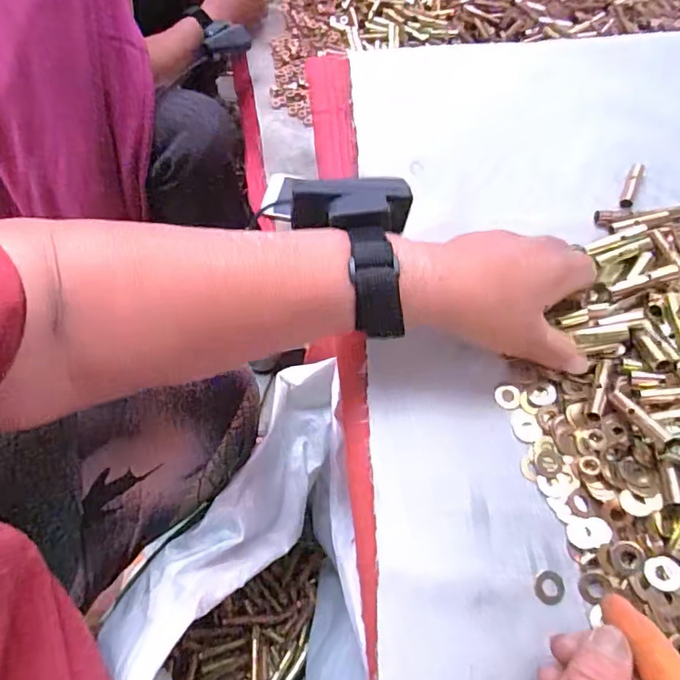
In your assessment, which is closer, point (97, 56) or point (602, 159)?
point (602, 159)

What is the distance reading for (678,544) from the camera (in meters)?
0.27

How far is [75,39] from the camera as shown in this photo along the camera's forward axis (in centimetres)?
64.5

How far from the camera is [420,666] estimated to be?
0.865 ft

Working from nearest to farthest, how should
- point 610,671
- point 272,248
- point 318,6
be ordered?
point 610,671, point 272,248, point 318,6

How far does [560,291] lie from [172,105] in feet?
1.97

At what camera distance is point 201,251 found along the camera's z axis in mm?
283

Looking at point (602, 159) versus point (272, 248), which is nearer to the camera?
point (272, 248)

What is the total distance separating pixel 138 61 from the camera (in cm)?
66.1

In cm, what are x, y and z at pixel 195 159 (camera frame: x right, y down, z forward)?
(-18.8, -23.6, 68.9)

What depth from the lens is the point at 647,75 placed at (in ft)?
1.51

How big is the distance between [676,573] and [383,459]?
0.531 ft

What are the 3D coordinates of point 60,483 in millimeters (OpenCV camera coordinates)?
(-182, 93, 344)

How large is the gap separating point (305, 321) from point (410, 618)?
0.538ft

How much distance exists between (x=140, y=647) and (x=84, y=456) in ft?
0.42

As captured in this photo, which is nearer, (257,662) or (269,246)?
(269,246)

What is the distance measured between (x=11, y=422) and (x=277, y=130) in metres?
0.56

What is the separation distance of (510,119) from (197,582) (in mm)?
440

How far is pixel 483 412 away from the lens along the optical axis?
1.092ft

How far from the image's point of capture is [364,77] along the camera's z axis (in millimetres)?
458

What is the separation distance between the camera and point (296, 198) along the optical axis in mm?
300

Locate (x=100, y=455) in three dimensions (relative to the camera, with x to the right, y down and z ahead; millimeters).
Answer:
(-159, 77, 350)

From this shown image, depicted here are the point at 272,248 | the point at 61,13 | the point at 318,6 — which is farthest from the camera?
the point at 318,6
